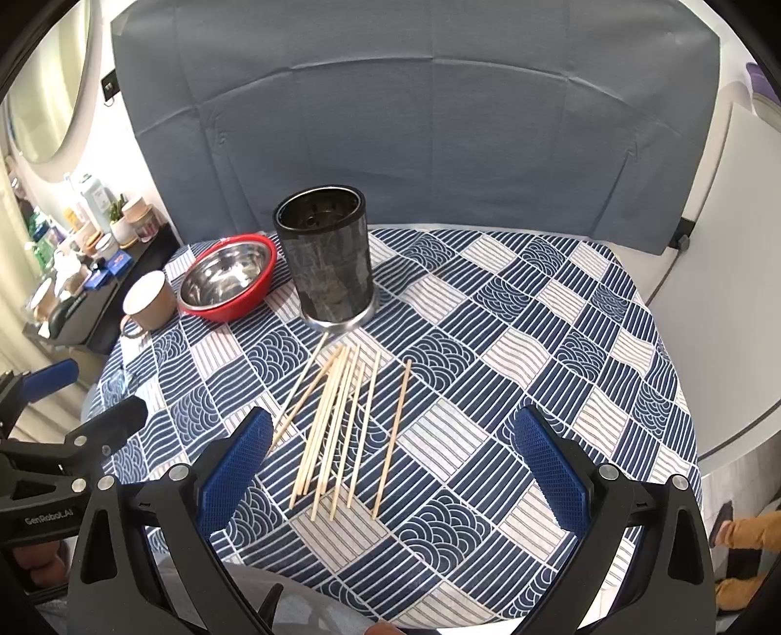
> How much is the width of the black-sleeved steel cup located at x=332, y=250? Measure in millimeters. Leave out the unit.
96
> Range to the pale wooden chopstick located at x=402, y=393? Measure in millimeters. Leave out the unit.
342
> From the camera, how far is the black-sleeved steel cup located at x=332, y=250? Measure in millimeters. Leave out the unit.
307
